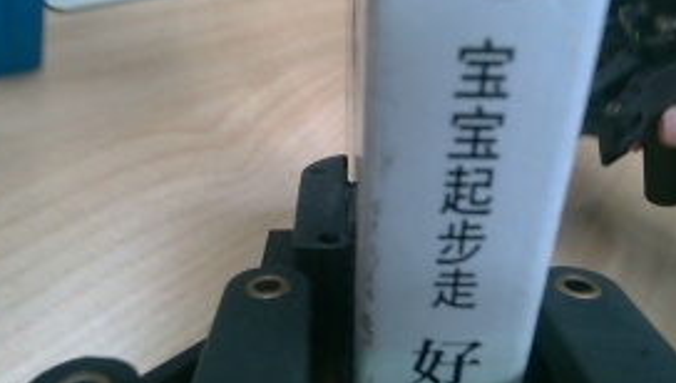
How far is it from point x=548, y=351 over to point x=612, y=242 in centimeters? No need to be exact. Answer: 31 cm.
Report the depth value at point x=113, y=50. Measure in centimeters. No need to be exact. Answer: 26 cm.
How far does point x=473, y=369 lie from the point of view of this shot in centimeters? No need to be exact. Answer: 6 cm.
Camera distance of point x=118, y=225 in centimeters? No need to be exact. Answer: 20 cm.
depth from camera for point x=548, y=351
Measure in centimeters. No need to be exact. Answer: 7 cm.
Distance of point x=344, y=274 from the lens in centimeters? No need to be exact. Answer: 8 cm.
